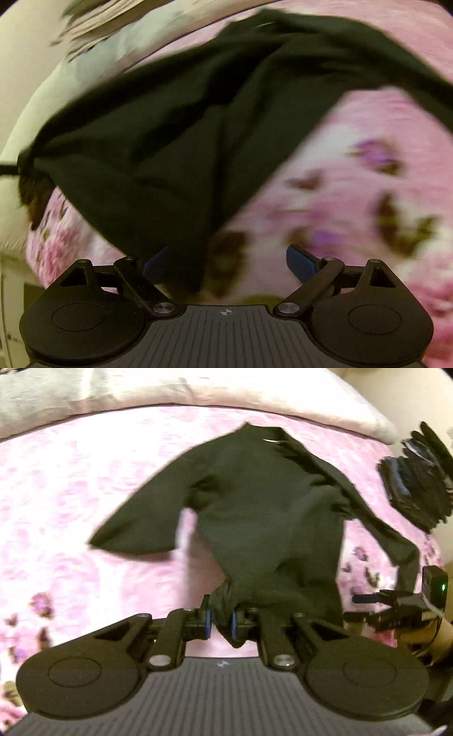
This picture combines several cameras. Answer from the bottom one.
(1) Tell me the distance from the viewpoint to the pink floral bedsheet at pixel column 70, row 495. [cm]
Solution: 27.0 cm
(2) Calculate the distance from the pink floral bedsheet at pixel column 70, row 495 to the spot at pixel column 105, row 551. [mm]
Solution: 130 mm
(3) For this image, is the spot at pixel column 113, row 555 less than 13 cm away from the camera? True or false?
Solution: False
